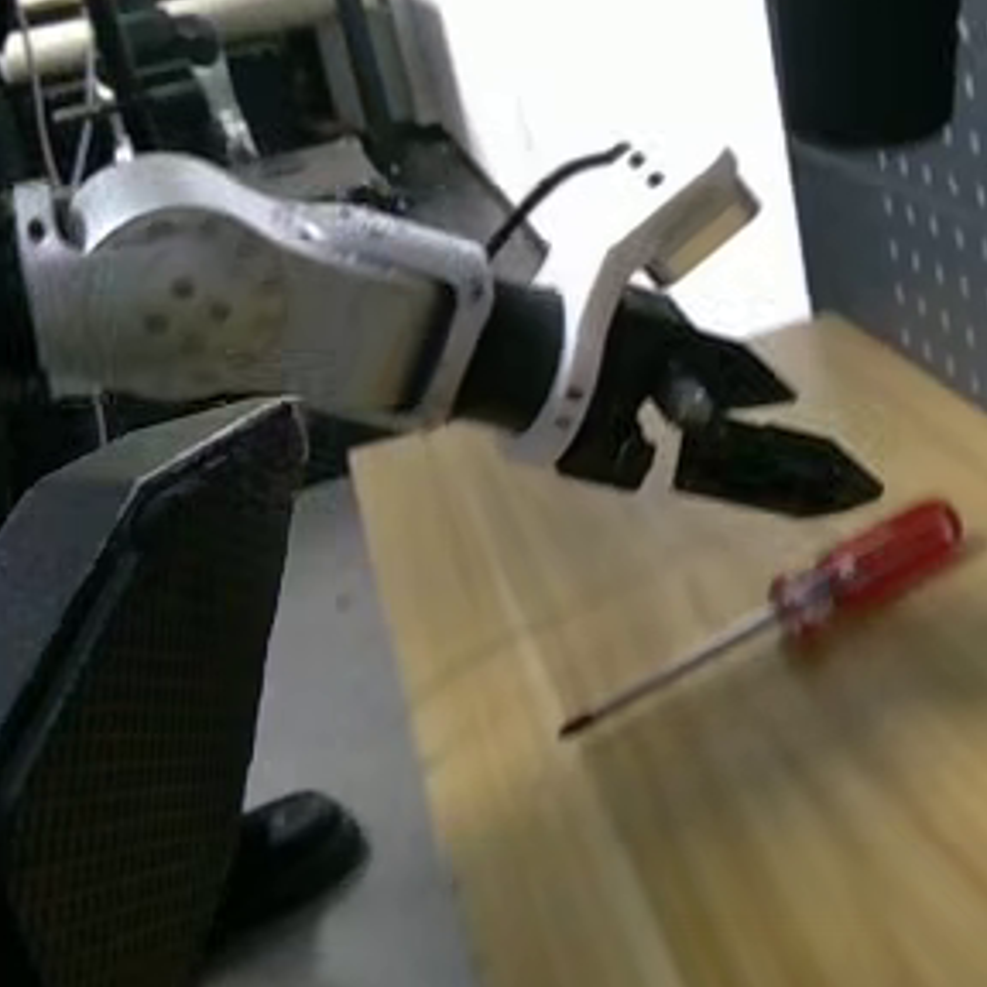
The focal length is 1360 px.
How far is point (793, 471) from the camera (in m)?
0.462
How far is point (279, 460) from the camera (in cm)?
9.7
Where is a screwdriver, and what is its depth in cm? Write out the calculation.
Position in the image: (858, 574)
Edge pixels: (561, 732), (960, 521)
Span in pixels = sqrt((960 - 561)**2 + (732 - 521)**2) = 451 px
Physical span ~ 18.0 cm
Distance = focal length * physical span / span in pixels = 1360 * 18.0 / 451 = 54.3 cm
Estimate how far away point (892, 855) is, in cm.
40.3
